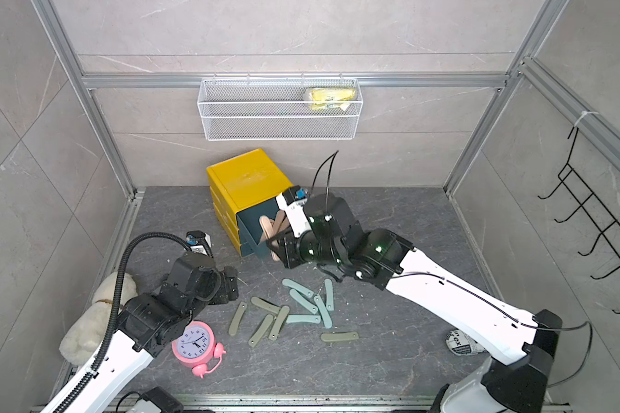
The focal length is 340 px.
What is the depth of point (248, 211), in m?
0.88
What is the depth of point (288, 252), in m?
0.61
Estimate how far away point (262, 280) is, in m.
0.99
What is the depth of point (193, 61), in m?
0.90
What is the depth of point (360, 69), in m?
0.93
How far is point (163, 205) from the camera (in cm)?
119.4
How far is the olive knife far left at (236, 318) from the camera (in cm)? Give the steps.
Real size: about 9.6 cm
Edge pixels: (230, 335), (243, 301)
Size in the image = sqrt((243 - 230)^2 + (335 - 301)^2) = 36 px
Distance from the camera = focal length * real size / size in the image = 340 * 9.6 / 36 = 90.7 cm
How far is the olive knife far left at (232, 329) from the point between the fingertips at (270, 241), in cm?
32.2
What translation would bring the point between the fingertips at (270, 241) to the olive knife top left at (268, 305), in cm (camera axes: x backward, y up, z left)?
-22.5, -19.6, 0.7
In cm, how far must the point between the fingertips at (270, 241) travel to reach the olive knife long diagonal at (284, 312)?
29.6
